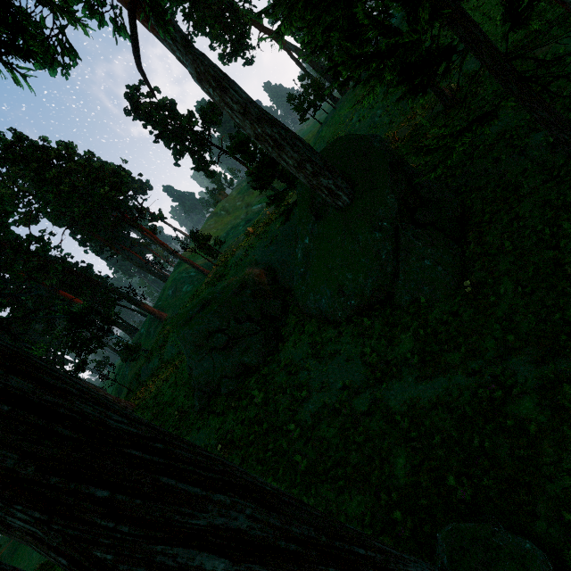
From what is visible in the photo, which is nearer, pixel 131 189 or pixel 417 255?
pixel 417 255

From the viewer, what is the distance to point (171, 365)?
23.1 m

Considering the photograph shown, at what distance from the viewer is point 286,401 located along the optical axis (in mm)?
12188

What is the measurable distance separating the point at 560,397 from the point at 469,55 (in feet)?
94.6

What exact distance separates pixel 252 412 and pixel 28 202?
5960cm

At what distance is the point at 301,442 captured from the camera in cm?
1066

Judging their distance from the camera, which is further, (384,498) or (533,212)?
(533,212)

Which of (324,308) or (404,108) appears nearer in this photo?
(324,308)

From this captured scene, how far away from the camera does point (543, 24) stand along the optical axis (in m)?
17.8

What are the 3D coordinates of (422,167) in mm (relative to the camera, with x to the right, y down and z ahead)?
(8754, -7557, 18250)

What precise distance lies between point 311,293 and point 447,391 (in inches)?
326

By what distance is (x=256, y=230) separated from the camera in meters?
29.3

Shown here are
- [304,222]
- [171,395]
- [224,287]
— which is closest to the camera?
[304,222]

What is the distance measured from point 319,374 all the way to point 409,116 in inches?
988

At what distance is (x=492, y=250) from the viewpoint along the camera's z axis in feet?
36.3

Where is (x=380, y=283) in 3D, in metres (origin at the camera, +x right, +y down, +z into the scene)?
(4.27, -0.10, 12.83)

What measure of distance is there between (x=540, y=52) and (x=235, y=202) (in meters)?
57.5

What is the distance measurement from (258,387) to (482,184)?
14.8 metres

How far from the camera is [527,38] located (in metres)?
18.4

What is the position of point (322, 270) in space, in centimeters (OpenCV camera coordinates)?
(194, -77, 1498)

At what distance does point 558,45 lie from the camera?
1450 centimetres

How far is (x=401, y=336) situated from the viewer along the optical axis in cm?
1181

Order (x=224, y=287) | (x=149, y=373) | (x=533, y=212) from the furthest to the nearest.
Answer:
(x=149, y=373), (x=224, y=287), (x=533, y=212)
